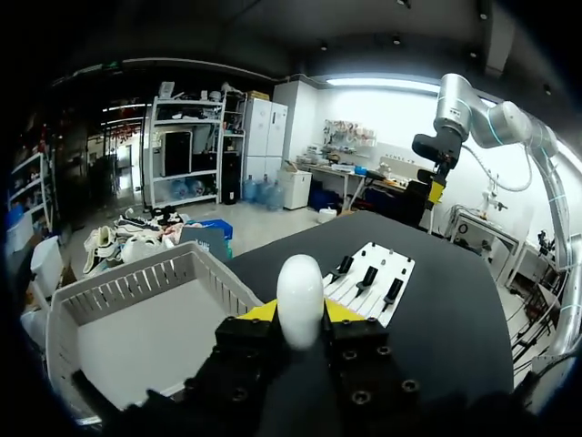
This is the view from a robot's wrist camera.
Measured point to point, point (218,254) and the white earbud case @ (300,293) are 65 centimetres apart.
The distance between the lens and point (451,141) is 29 centimetres.
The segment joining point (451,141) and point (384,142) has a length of 314 centimetres.
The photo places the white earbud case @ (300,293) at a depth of 8 centimetres.
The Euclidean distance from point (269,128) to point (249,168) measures 85 centimetres.
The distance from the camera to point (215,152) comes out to 275 centimetres.
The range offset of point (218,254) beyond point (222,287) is 38 centimetres.
